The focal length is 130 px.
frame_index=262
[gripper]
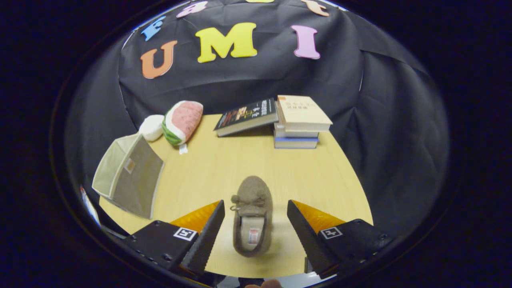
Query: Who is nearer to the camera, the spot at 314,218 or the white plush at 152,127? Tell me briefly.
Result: The spot at 314,218.
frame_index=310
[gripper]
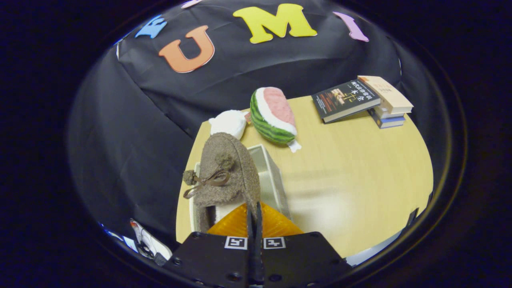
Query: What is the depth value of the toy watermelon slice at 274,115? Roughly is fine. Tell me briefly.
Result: About 390 mm from the camera.
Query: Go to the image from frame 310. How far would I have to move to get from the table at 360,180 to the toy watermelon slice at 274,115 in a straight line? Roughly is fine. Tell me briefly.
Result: Around 355 mm, point to point.
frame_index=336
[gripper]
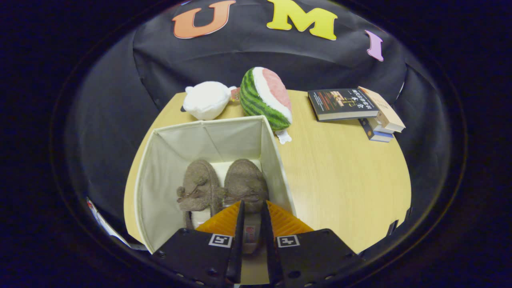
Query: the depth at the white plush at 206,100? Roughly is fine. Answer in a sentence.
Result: I'd say 336 mm.
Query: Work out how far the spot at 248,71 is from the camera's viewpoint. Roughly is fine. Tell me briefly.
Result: About 364 mm from the camera.
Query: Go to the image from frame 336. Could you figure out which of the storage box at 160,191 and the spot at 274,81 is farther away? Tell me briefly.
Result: Farther: the spot at 274,81
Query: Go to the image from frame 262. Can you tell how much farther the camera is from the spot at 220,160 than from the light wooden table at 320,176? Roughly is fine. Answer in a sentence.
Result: My estimate is 77 mm.
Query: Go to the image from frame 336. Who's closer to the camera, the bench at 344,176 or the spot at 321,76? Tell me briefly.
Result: The bench at 344,176, I think.
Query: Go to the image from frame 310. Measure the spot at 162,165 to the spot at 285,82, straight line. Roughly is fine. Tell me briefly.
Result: Roughly 1035 mm.
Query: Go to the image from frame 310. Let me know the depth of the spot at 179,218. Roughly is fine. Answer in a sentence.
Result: The depth is 402 mm.
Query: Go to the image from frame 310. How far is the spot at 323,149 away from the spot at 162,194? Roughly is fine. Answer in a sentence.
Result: That's roughly 1084 mm.
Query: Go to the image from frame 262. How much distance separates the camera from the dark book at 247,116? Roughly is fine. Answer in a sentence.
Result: It's 477 mm away.
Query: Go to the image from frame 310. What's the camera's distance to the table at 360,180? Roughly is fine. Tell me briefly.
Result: Roughly 281 mm from the viewpoint.
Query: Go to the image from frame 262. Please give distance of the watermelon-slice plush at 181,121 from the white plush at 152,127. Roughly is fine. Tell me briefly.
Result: roughly 210 mm
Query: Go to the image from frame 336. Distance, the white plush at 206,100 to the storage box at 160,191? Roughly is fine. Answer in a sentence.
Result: It's about 303 mm.
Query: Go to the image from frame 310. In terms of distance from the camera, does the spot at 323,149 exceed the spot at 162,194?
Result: no
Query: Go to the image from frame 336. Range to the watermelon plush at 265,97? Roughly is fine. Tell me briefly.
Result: Somewhere near 297 mm.
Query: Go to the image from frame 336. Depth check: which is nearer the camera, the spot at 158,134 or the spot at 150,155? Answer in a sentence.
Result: The spot at 150,155 is closer to the camera.
